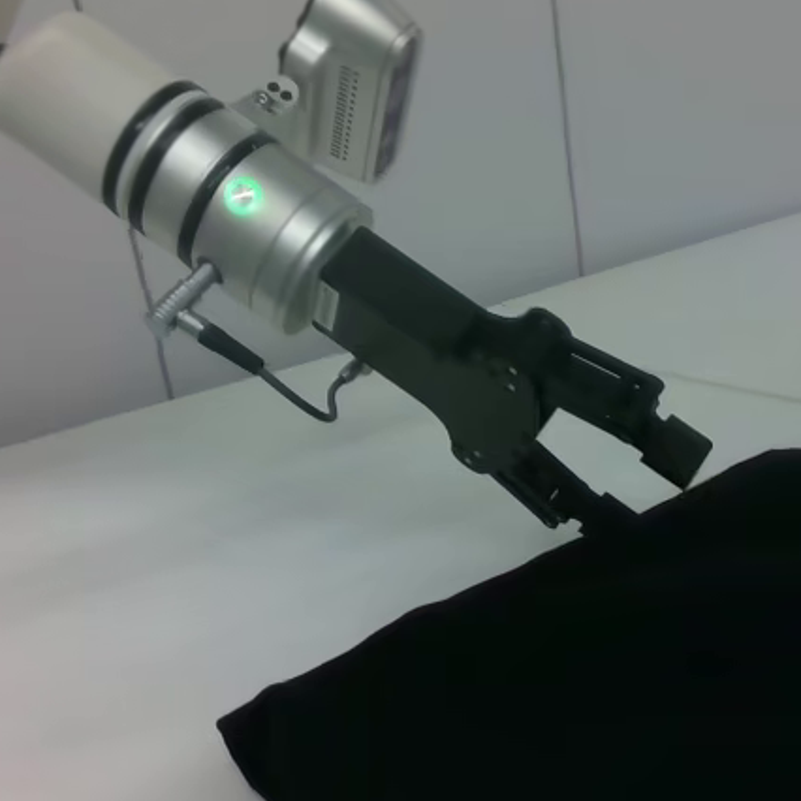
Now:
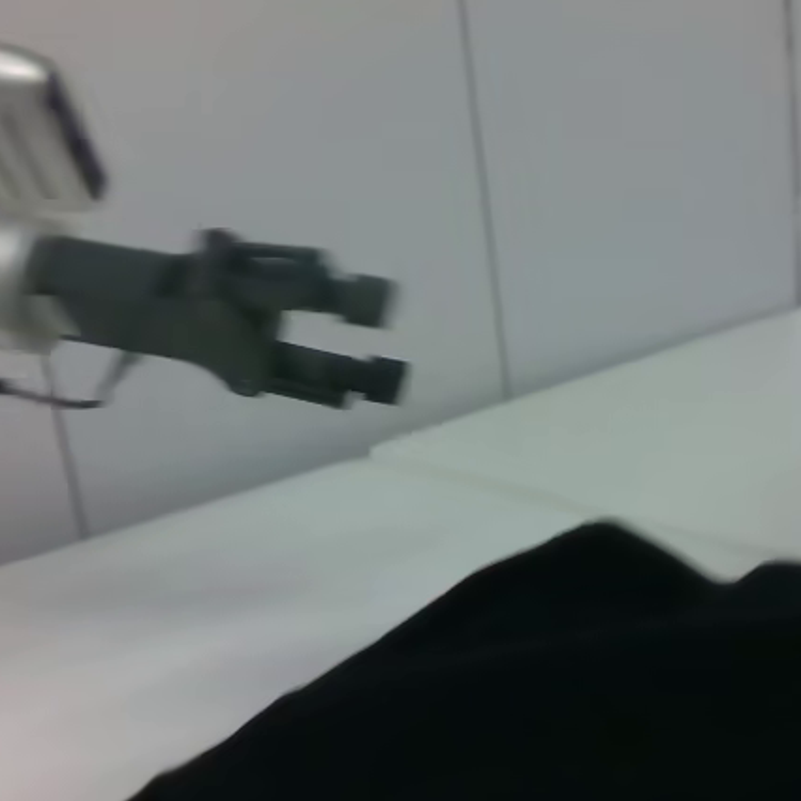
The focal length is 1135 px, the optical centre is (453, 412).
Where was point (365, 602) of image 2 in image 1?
hidden
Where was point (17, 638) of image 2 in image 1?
[122, 485]
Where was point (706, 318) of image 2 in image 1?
[784, 200]
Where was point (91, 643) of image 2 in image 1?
[193, 490]
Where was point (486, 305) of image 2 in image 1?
[562, 182]
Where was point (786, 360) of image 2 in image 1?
out of view
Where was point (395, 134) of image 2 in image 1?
[476, 3]
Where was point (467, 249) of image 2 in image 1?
[545, 124]
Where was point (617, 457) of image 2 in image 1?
[698, 329]
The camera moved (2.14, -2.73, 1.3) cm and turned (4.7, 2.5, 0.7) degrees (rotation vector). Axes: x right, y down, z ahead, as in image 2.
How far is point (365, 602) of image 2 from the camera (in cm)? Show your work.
Same point in image 1: hidden, so can't triangulate
Depth ≈ 62.0 cm
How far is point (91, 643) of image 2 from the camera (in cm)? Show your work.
Same point in image 1: (193, 490)
Lens distortion: small
Without the rotation = (193, 490) rotated by (-4.7, -2.5, -0.7) degrees = (139, 589)
Parallax in y = 589 - 643 = -54 px
Pixels from centre = 589 - 412 = 177 px
Depth = (focal length × move down - pixels from centre × move ahead) / parallax = (1135 × (-2.73) - 177 × 1.3) / (-54) = (-3098.55 - 230.1) / (-54) = -3328.65 / (-54) = 61.6 cm
